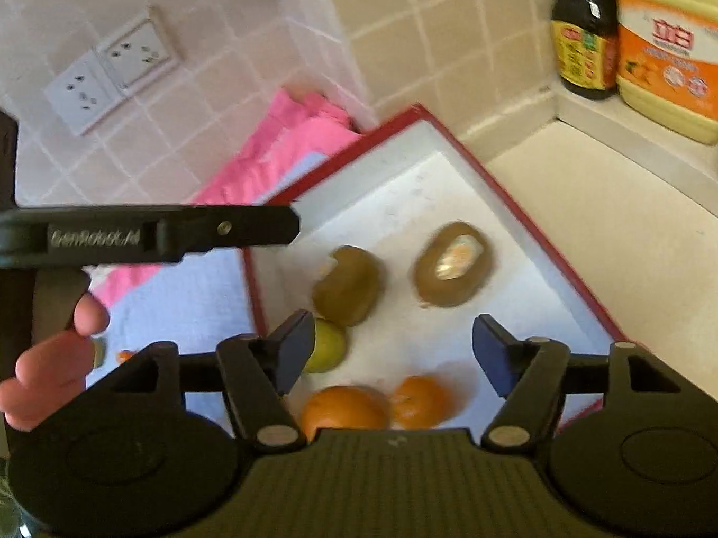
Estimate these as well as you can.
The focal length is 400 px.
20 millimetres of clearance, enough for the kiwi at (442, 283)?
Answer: No.
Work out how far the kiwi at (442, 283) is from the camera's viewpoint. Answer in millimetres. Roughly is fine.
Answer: Around 277 millimetres.
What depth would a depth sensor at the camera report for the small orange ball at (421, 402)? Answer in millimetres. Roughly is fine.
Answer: Around 249 millimetres.
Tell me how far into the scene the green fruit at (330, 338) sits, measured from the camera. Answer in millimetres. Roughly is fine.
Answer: Around 299 millimetres.
